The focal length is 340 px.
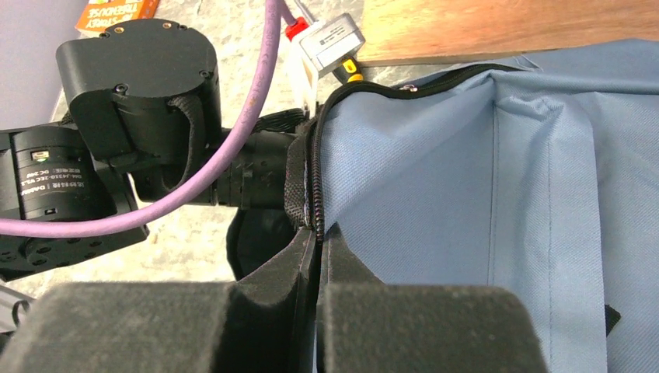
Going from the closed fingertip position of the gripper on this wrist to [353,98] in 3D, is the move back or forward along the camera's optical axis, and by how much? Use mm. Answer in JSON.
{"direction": "forward", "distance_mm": 33}

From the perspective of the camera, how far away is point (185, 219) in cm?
45.3

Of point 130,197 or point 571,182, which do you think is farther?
point 571,182

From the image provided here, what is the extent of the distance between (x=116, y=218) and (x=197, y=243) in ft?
0.955

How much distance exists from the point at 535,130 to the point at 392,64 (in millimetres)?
183

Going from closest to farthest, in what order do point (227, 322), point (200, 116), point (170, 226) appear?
point (227, 322), point (200, 116), point (170, 226)

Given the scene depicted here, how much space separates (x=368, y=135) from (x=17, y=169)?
0.595 ft

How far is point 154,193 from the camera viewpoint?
0.205 m

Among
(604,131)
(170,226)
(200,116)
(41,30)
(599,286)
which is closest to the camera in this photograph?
(200,116)

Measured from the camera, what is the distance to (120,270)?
0.473 m

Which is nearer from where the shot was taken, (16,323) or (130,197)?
(130,197)

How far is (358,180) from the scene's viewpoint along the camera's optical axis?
0.149 meters

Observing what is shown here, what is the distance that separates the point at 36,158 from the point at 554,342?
33.4 cm

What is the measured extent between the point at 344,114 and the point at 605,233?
0.224 metres

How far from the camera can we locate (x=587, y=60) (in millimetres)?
287

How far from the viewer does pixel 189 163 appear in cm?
17.8

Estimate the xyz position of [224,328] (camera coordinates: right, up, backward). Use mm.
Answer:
(-11, -14, -32)

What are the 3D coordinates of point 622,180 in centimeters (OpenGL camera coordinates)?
(21.9, 0.3, -25.5)

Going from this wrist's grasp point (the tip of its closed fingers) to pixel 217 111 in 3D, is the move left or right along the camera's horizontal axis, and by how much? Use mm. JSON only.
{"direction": "left", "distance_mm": 57}

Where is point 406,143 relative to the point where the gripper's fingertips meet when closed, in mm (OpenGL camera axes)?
(42, 40, -26)

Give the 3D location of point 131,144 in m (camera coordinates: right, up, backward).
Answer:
(-0.105, 0.021, -0.172)

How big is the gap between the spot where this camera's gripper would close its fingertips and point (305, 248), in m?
0.044

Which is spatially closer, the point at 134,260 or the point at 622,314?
the point at 622,314

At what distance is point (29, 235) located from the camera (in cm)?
15.9

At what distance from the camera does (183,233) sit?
449 millimetres

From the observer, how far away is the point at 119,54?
0.151 m

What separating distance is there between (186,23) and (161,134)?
1.537 ft
